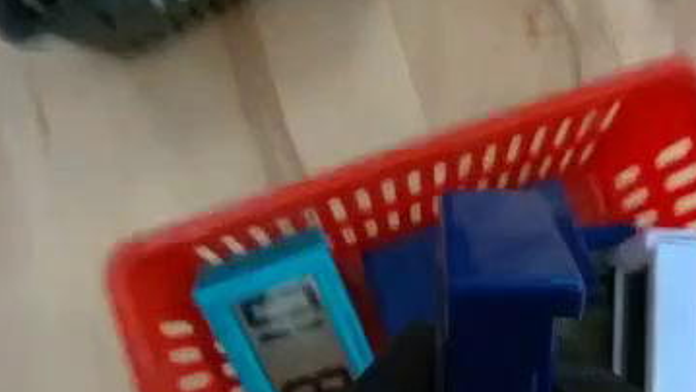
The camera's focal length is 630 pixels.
What's the length of the vector from the spot at pixel [313, 47] to the white block at [677, 328] (inches)?

5.6

what depth is the white block at [677, 328] at
(Unit: inches)

6.0

How much is the distance from the spot at pixel [691, 12] to the small dark-blue rectangular block at [505, 282] (inches)?

7.5

